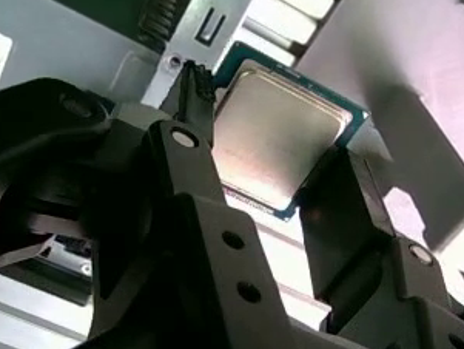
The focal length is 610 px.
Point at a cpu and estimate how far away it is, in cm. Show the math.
Position in the image: (282, 121)
Opposite edges: (240, 194), (302, 76)
Size in pixels = sqrt((302 - 240)^2 + (194 - 76)^2) = 133 px
Actual size ≈ 3.4 cm
Depth = focal length * actual size / size in pixels = 610 * 3.4 / 133 = 15.6 cm
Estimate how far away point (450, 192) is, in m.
0.272
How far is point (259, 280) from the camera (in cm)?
8.6
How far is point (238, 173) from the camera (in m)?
0.155
